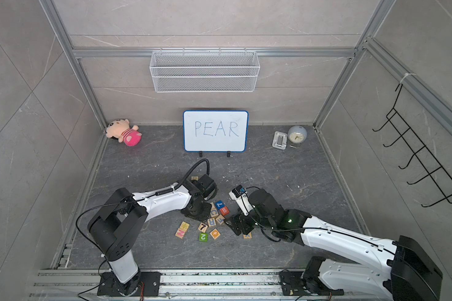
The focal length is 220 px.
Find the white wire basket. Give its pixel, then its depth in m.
(237, 72), 0.904 m
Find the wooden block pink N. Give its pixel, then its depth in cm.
(180, 233), 85.6 cm
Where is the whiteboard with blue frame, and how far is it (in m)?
(218, 130), 1.048 m
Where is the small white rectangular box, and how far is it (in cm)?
(279, 140), 114.4 cm
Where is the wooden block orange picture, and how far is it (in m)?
(215, 234), 0.847 m
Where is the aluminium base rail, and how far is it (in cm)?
(184, 292), 74.5 cm
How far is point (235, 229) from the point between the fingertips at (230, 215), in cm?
9.5
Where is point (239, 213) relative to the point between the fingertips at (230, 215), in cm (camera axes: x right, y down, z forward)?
1.7, -3.7, -8.9
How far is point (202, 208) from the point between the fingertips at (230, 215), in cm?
10.9
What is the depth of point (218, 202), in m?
0.933
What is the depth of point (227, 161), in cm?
108.4
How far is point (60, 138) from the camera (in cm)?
90.6
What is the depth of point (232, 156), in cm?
109.3
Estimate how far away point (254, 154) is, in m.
1.113
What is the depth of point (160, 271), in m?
0.782
